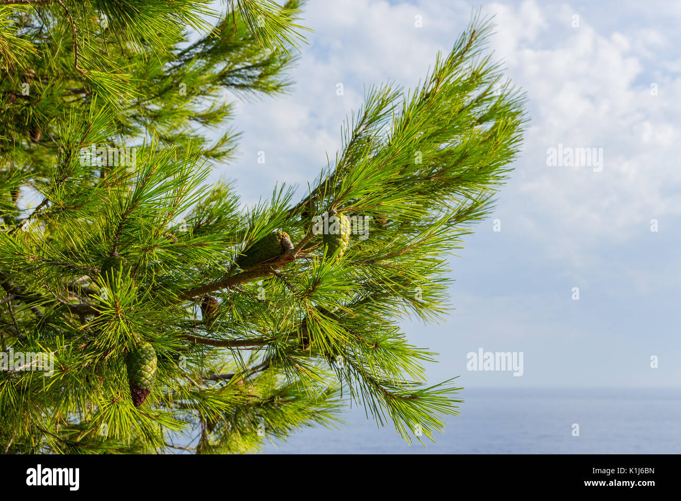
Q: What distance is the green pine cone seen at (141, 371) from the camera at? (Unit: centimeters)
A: 77.9 centimeters
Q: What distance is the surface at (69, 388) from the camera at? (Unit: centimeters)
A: 85.8 centimeters
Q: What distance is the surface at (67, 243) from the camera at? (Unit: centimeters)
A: 80.8 centimeters
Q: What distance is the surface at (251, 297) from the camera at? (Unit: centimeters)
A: 84.7 centimeters
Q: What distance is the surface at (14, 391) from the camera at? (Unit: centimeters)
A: 89.9 centimeters
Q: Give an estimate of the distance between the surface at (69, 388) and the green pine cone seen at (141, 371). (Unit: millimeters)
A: 150 millimeters
